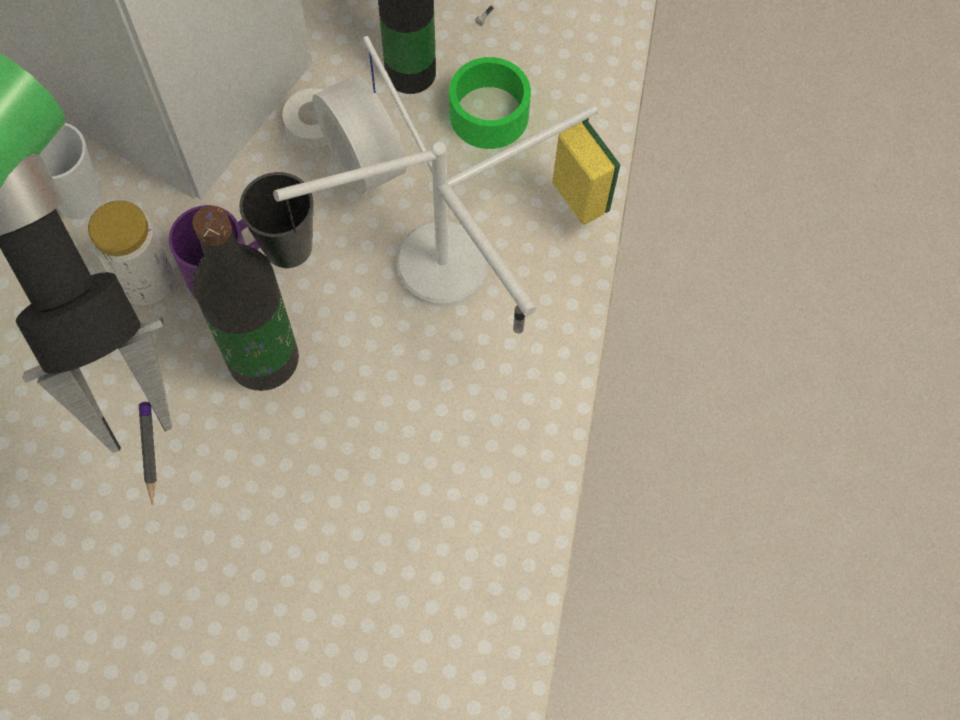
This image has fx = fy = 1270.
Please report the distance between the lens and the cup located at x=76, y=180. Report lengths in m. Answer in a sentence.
The camera is separated from the cup located at x=76, y=180 by 1.33 m.

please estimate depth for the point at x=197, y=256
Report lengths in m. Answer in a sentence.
The distance between the lens and the point at x=197, y=256 is 1.38 m.

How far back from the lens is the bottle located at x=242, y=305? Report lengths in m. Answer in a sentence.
The bottle located at x=242, y=305 is at a depth of 1.15 m.

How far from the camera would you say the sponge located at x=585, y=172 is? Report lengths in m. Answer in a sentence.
The sponge located at x=585, y=172 appears at a camera distance of 1.26 m.

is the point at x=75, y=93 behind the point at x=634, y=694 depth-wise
nope

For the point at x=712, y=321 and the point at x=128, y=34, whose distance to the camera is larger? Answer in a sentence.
Looking at the point at x=712, y=321 and the point at x=128, y=34, the one further back is the point at x=712, y=321.

